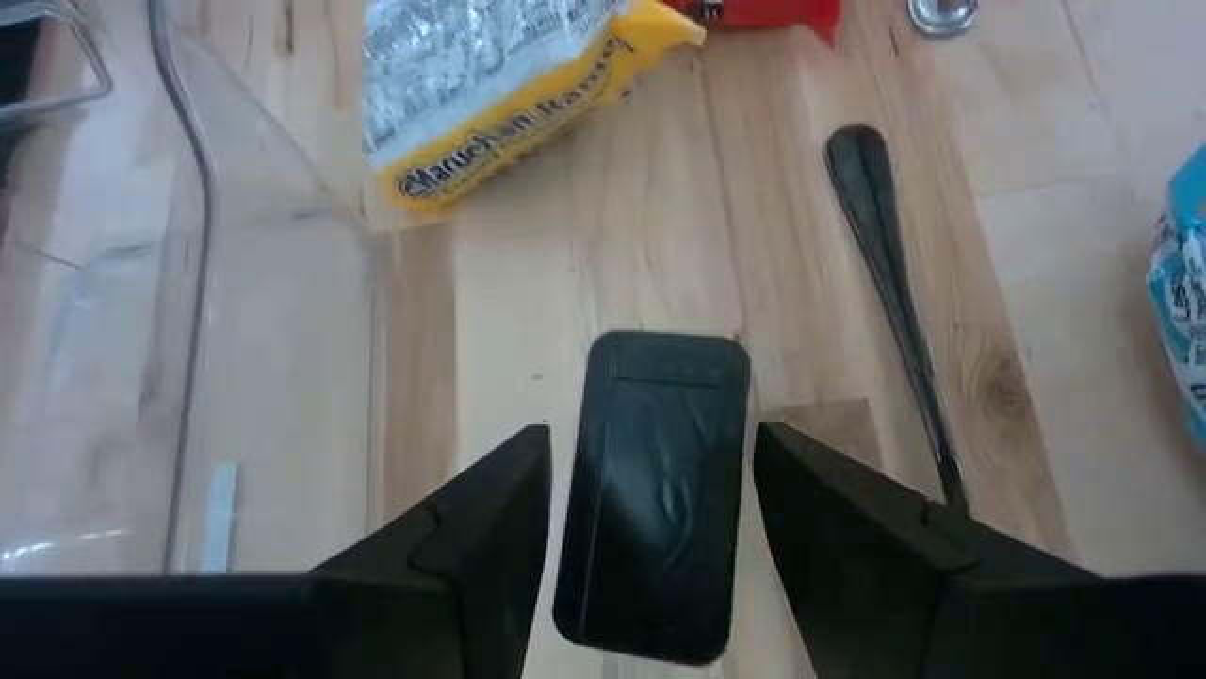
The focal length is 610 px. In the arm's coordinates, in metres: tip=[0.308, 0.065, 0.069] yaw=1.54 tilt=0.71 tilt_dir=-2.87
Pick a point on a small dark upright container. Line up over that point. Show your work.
Small dark upright container: at (651, 491)
Going straight down, the gripper lands at: (663, 452)
Offset right in the image: about -0.002 m
Offset up in the image: about -0.006 m
Image right, in the arm's axes = (cos(yaw), sin(yaw)) = (cos(1.54), sin(1.54)) = (0.031, 1.000)
Image up, in the arm's axes = (-sin(yaw), cos(yaw)) = (-1.000, 0.031)
Move = offset right * image right + offset up * image up = -0.002 * (0.031, 1.000) + (-0.006) * (-1.000, 0.031) = (0.006, -0.002) m
Target = tip + move = (0.308, 0.065) + (0.006, -0.002) = (0.314, 0.063) m
Length of the move = sqrt(0.006^2 + (-0.002)^2) = 0.006 m
Lined up to begin with (within 0.02 m)? 0.006 < 0.02, so yes
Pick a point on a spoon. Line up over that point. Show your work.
Spoon: at (886, 283)
Going straight down, the gripper lands at: (663, 452)
Offset right in the image: about 0.058 m
Offset up in the image: about 0.063 m
Image right, in the arm's axes = (cos(yaw), sin(yaw)) = (cos(1.54), sin(1.54)) = (0.031, 1.000)
Image up, in the arm's axes = (-sin(yaw), cos(yaw)) = (-1.000, 0.031)
Move = offset right * image right + offset up * image up = 0.058 * (0.031, 1.000) + 0.063 * (-1.000, 0.031) = (-0.061, 0.060) m
Target = tip + move = (0.308, 0.065) + (-0.061, 0.060) = (0.247, 0.125) m
Length of the move = sqrt((-0.061)^2 + 0.060^2) = 0.086 m
Lined up to begin with (within 0.02 m)? 0.086 >= 0.02, so no
